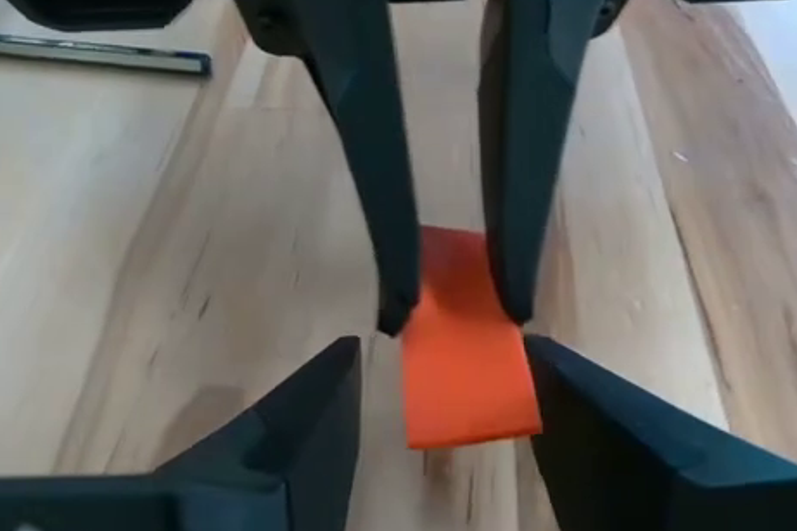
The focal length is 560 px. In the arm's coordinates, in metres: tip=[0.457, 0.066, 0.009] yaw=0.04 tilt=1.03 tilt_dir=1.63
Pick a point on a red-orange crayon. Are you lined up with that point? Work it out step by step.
Red-orange crayon: at (471, 362)
Where the gripper would land, going straight down: (449, 356)
Gap right in the picture ~ 0.002 m
Gap up in the picture ~ -0.010 m
Picture right, in the arm's axes = (cos(yaw), sin(yaw)) = (cos(0.04), sin(0.04)) = (0.999, 0.040)
Picture up, in the arm's axes = (-sin(yaw), cos(yaw)) = (-0.040, 0.999)
Move = gap right * picture right + gap up * picture up = 0.002 * (0.999, 0.040) + (-0.010) * (-0.040, 0.999) = (0.002, -0.010) m
New position = tip + move = (0.457, 0.066) + (0.002, -0.010) = (0.459, 0.056) m
Distance to move = sqrt(0.002**2 + (-0.010)**2) = 0.010 m
Lined up (within 0.02 m)? 0.010 < 0.02, so yes
